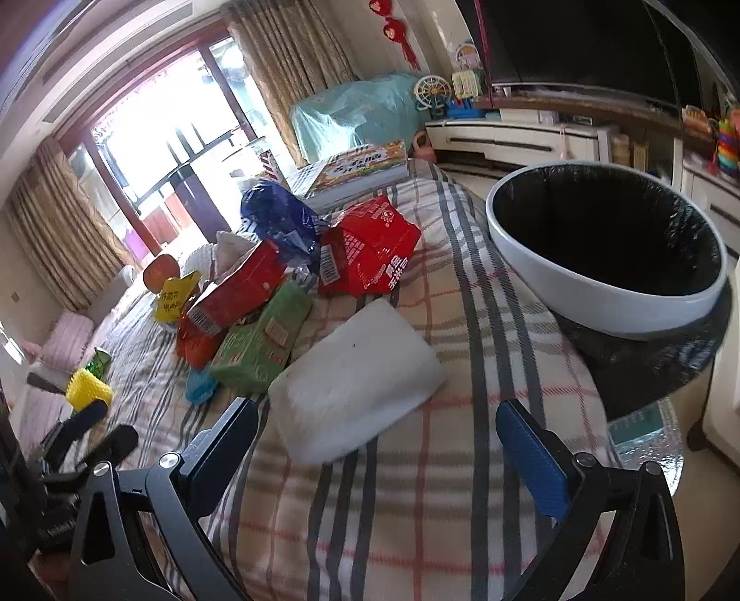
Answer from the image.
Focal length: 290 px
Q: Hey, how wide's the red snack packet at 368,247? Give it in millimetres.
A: Looks like 73 millimetres.
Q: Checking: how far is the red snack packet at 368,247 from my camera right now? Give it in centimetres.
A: Roughly 19 centimetres from the viewpoint.
